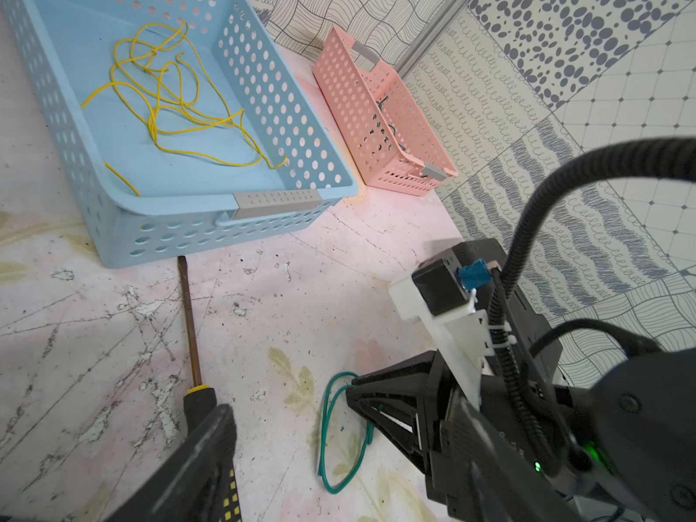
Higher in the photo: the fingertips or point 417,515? In the photo, the fingertips appear higher than point 417,515.
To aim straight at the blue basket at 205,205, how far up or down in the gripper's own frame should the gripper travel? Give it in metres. To bring the jaws onto the blue basket at 205,205 vertically in the wrist view, the gripper should travel 0.035 meters up.
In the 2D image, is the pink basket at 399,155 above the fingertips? Yes.
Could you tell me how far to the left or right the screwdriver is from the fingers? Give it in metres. The lateral move that lines the hand up with the screwdriver is 0.088 meters left.
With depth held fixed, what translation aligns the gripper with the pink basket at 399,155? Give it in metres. The in-plane displacement between the gripper axis and the pink basket at 399,155 amounts to 0.084 meters right and 0.014 meters up.
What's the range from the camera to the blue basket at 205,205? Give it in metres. Looking through the camera, the blue basket at 205,205 is about 0.169 meters away.
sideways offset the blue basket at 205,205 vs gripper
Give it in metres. Relative to the jaws, the side-to-side position of the blue basket at 205,205 is 0.079 meters left.
